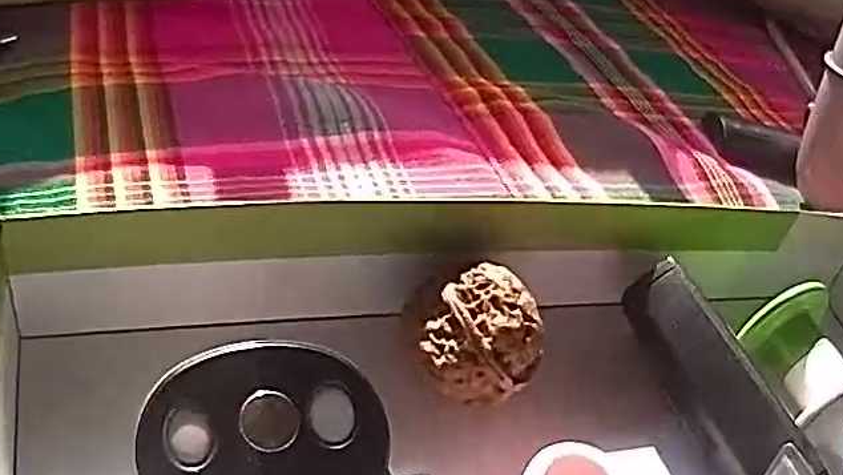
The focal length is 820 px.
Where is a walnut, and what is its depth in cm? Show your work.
Position in the image: (475, 317)
Endpoints: (457, 270), (500, 400)
Size in the image = √((500 - 457)² + (400 - 270)²) = 137 px
True size ≈ 2.9 cm
Depth = focal length · true size / size in the image = 820 · 2.9 / 137 = 17.4 cm
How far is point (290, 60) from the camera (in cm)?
27.6
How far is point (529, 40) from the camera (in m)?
0.325
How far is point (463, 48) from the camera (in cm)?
30.8
